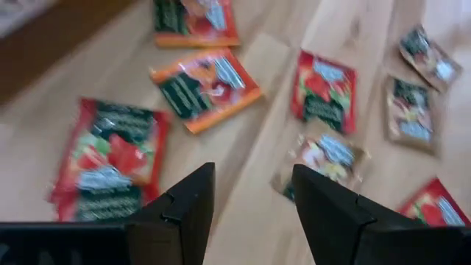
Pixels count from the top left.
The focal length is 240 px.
how far till the fingertips are even with the red strawberry sachet @ 107,182
Round it.
Answer:
2 inches
Which way must you shift to be aligned with the red strawberry sachet @ 107,182: left or right?
Answer:
Left
